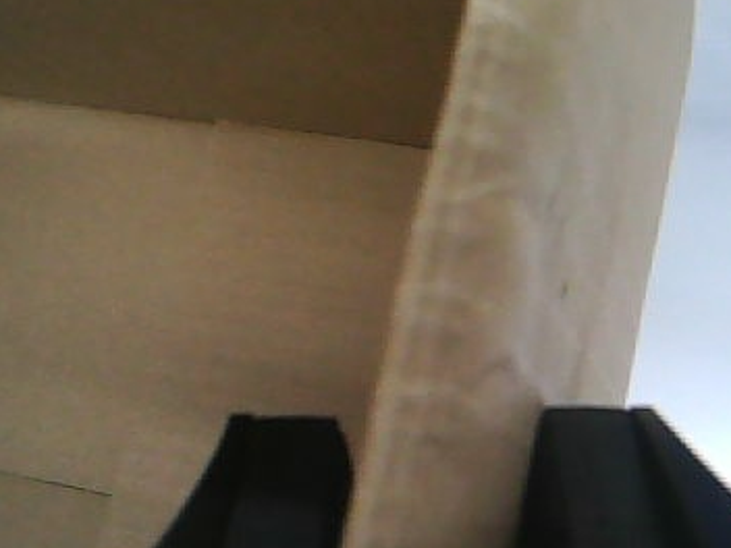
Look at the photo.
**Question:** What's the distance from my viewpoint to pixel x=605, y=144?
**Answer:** 12.6 cm.

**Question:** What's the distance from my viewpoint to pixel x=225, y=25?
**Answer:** 28.9 cm.

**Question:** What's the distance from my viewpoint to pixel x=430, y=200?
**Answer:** 8.4 cm.

